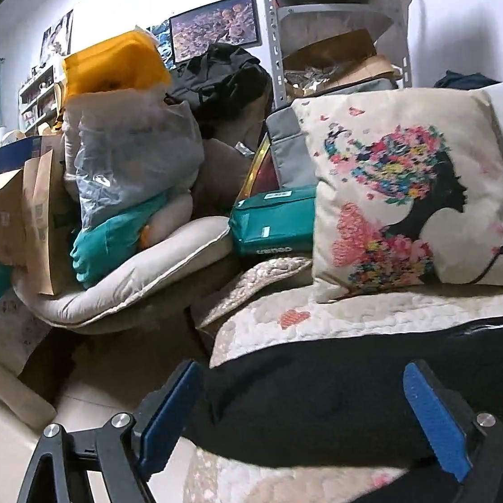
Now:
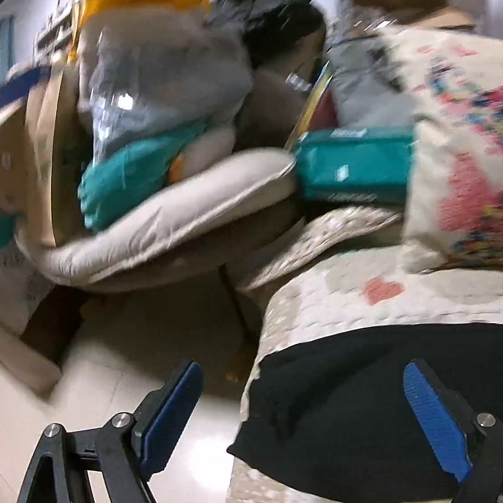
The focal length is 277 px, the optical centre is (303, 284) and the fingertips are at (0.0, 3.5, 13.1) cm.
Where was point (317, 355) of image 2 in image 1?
[242, 365]
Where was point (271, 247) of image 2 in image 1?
[216, 294]
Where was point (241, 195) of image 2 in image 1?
[193, 255]
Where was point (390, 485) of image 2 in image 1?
[290, 453]
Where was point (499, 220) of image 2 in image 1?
[383, 252]
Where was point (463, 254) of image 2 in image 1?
[359, 283]
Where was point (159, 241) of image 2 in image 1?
[134, 293]
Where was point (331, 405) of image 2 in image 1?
[248, 398]
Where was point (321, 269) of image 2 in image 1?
[251, 307]
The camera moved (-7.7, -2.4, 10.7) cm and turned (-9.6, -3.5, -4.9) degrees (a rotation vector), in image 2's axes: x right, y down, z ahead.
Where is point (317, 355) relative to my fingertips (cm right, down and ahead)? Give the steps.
In image 1: (242, 365)
Lens distortion: too large to triangulate
Depth by eye ~ 24.0 cm
Right of the camera ~ 1.3 cm
Down from the camera ~ 6.3 cm
Offset = (right, down, depth) - fingertips = (1.3, 6.3, 24.0) - (0.0, 3.5, 13.1) = (1.3, 2.8, 10.9) cm
Is that point where the fingertips would close? no
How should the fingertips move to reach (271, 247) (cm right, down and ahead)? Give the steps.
In image 1: (216, 294)
Lens distortion: too large to triangulate
Depth by eye ~ 36.3 cm
Right of the camera = (x - centre x) * depth / focal length = (271 - 303) * 36.3 / 277 = -4.2 cm
Down from the camera = (y - centre y) * depth / focal length = (247 - 284) * 36.3 / 277 = -4.8 cm
Offset = (right, down, depth) - fingertips = (-4.2, -4.8, 36.3) - (0.0, 3.5, 13.1) = (-4.2, -8.3, 23.2) cm
Is that point where the fingertips would close? no
